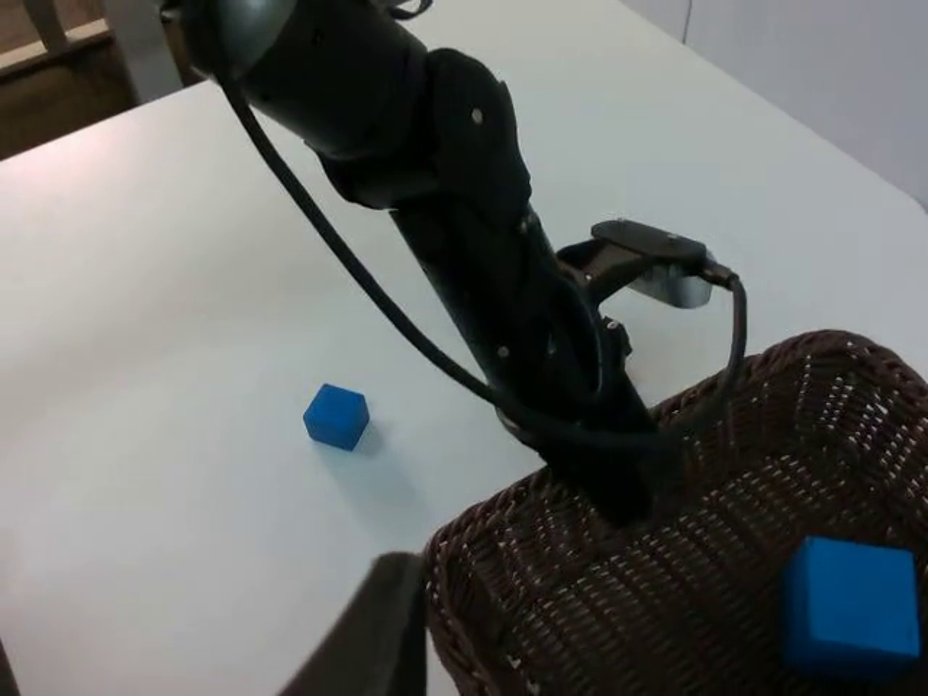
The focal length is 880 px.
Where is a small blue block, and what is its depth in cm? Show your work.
Position in the image: (848, 593)
Edges: (783, 605), (917, 613)
Span in pixels = √((917 - 783)² + (613 - 605)²) = 134 px
True span ≈ 6.4 cm
Depth = focal length · true span / span in pixels = 880 · 6.4 / 134 = 42.0 cm
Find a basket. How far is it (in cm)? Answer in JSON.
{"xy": [558, 602], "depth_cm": 48.9}
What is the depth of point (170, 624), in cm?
49.8
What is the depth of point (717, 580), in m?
0.494
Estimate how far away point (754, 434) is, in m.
0.517
